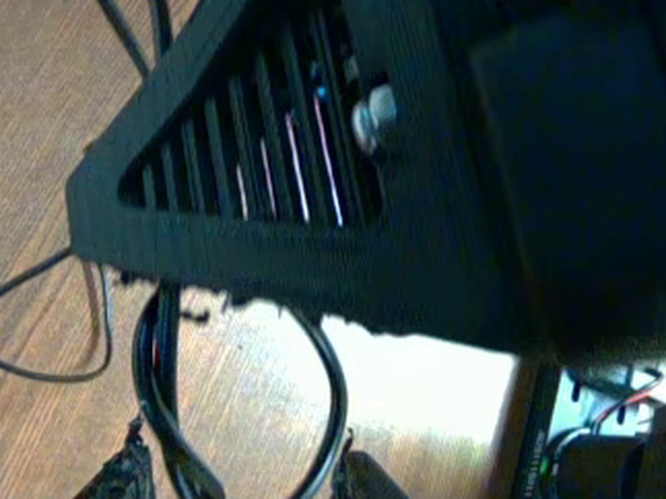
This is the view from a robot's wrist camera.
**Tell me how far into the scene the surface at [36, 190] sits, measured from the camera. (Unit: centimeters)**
About 37.1 centimeters

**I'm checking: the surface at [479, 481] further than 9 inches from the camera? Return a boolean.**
True

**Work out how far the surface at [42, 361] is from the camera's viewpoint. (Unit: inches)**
About 13.9 inches

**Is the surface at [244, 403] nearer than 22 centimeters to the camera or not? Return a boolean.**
False

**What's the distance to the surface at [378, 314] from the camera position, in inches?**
About 2.6 inches

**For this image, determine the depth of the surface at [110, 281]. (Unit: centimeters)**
About 37.9 centimeters

